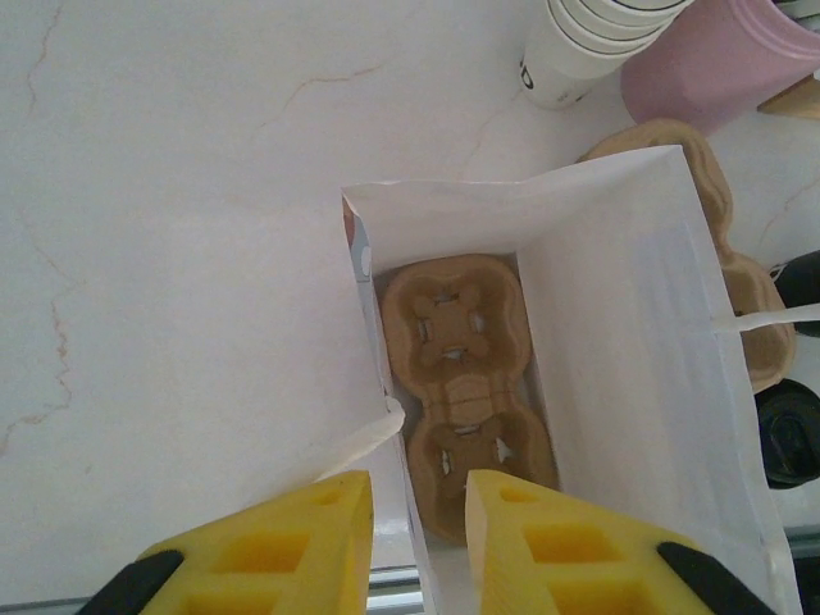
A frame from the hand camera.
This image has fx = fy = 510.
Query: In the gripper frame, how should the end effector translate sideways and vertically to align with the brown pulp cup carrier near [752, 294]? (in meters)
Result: right by 0.250, down by 0.080
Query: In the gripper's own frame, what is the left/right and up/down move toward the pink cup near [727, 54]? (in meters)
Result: right by 0.208, up by 0.080
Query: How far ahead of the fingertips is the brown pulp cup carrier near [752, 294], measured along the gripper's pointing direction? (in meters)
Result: 0.270
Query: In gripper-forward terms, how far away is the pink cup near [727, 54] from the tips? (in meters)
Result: 0.306
